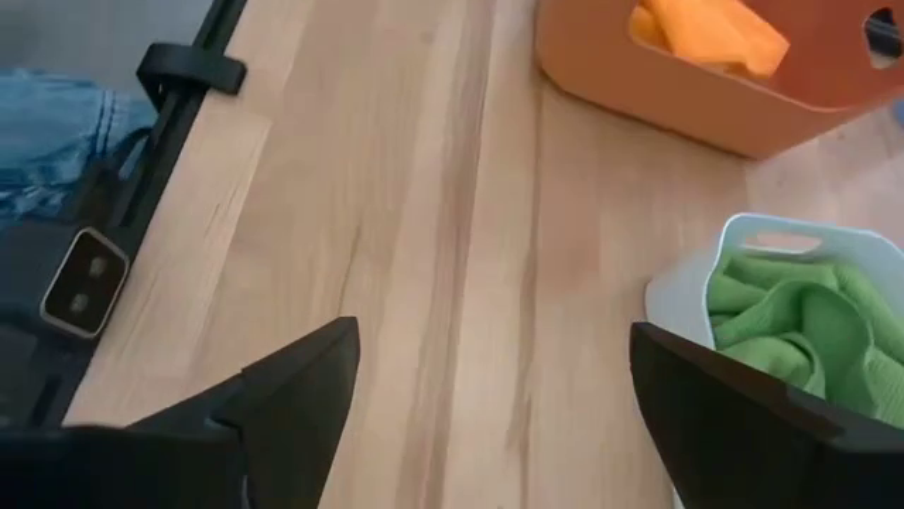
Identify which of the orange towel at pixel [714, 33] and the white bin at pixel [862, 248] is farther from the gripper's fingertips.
the orange towel
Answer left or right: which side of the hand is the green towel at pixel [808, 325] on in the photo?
right
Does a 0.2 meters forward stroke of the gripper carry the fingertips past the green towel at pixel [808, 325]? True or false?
true
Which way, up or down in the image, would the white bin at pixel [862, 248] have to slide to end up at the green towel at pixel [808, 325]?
down
